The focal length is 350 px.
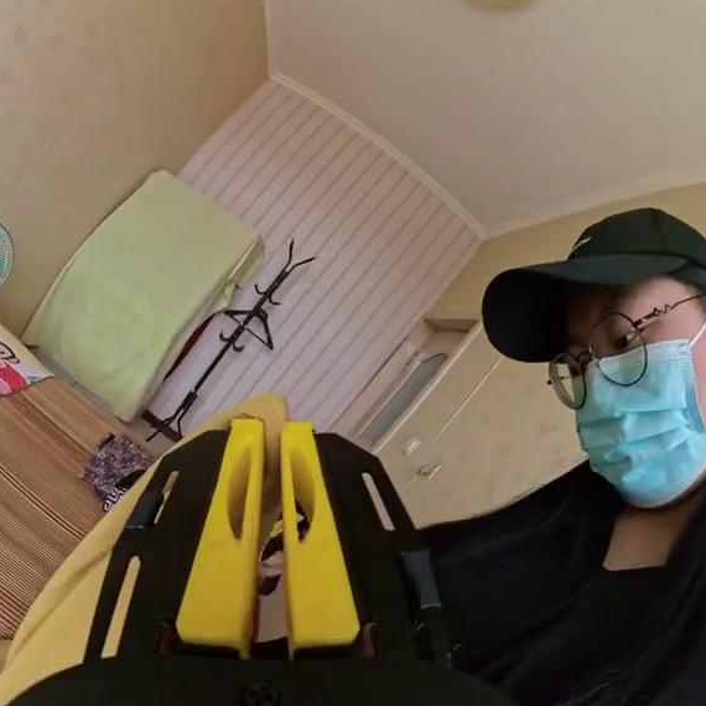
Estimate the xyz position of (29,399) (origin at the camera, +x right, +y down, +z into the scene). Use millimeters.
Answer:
(-1239, 117, 959)

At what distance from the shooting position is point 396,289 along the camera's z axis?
3.37 metres

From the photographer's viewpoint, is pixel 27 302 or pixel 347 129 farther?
pixel 347 129

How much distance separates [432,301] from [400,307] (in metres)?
0.36

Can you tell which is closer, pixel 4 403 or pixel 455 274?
pixel 4 403

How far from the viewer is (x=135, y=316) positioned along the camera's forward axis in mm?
2202

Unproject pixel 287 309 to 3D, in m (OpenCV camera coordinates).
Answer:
(-0.559, -0.397, 3.066)

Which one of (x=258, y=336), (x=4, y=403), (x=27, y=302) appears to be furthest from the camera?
(x=258, y=336)

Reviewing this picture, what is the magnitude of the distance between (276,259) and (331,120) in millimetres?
1552

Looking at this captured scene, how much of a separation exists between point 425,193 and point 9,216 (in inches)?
134.16

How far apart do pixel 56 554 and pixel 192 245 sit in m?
2.28

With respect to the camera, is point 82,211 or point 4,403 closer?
point 4,403

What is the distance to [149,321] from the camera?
2243 millimetres

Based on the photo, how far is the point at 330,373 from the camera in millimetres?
3214

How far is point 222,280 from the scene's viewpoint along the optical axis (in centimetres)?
249.6

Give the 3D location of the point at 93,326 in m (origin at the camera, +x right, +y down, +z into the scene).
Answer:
(-1.829, -0.277, 2.071)

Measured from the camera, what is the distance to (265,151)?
295.7 cm

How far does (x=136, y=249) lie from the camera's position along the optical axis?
7.212ft

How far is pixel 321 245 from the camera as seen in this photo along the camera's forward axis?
314.5 cm

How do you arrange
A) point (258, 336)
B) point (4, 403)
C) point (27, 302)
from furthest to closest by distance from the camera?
1. point (258, 336)
2. point (27, 302)
3. point (4, 403)

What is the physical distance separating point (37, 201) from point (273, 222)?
6.401 feet

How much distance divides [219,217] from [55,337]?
1.54 meters

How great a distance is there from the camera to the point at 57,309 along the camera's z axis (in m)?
1.93
